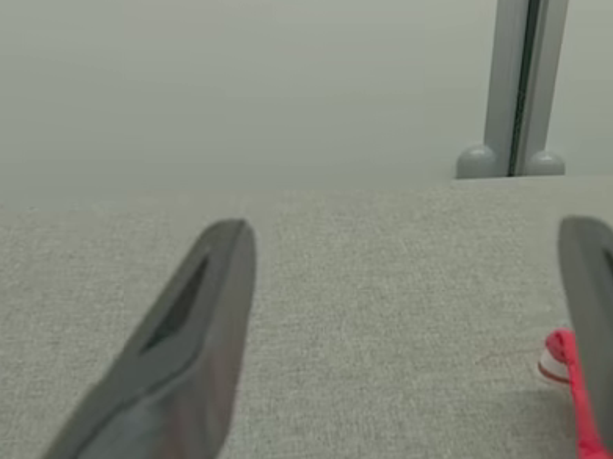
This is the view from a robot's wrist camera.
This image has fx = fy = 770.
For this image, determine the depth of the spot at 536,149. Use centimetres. 76 cm
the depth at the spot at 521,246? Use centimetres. 37 cm
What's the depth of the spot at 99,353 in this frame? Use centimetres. 31 cm
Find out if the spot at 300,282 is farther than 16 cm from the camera yes
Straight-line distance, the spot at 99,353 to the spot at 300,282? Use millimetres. 88 mm
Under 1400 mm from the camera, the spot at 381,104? yes
